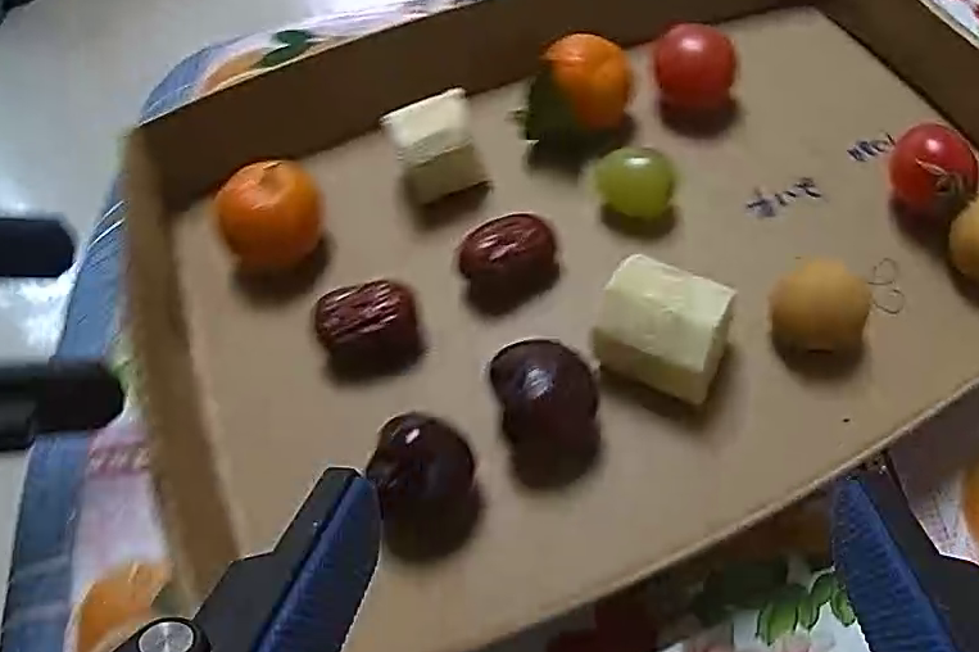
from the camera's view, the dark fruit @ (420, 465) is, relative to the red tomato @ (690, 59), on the left.
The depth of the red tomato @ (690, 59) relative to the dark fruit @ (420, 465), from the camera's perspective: farther.
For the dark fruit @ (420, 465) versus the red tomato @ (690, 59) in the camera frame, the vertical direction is down.
